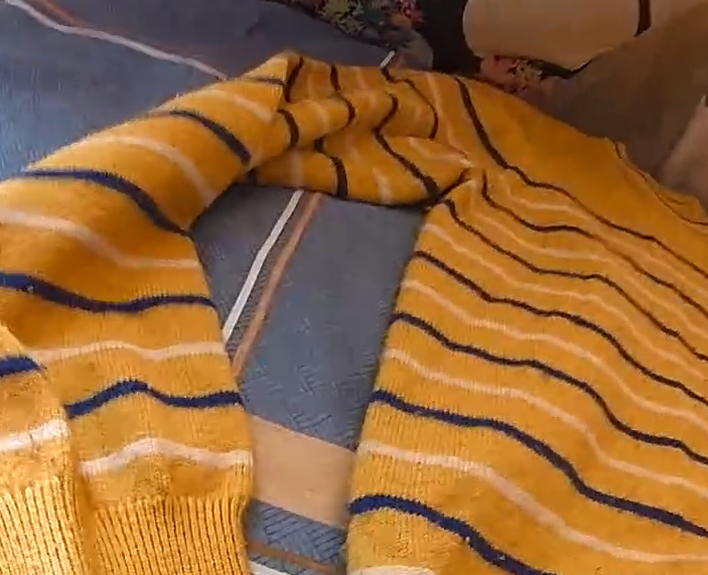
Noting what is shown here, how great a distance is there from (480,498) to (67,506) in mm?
114

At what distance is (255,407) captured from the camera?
188 millimetres

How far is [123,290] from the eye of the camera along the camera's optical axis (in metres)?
0.19

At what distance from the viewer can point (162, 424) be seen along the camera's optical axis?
0.522ft

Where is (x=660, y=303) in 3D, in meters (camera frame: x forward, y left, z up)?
(0.308, -0.164, -0.001)

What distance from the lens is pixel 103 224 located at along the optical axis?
18.7 cm

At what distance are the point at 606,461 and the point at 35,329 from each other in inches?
7.85

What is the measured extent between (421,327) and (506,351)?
0.114 ft

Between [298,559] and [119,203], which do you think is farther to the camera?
[119,203]

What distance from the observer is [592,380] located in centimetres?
23.6

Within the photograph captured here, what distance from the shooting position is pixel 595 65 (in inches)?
18.91

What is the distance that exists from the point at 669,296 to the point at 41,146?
1.075ft

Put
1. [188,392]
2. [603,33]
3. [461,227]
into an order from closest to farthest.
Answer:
[188,392]
[461,227]
[603,33]

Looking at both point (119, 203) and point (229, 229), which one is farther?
point (229, 229)

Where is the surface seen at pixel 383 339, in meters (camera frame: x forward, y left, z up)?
(0.229, -0.011, -0.019)

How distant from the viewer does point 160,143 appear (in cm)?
20.7

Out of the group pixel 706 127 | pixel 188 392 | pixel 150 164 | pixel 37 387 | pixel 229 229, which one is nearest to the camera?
pixel 37 387

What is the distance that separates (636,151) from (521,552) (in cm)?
43.6

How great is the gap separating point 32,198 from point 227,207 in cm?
9.2

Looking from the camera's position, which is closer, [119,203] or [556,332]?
[119,203]

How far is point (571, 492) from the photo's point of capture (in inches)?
7.54

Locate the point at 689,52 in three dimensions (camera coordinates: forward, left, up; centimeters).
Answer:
(43.5, -26.7, 21.1)

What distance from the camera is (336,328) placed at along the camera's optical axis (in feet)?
0.74
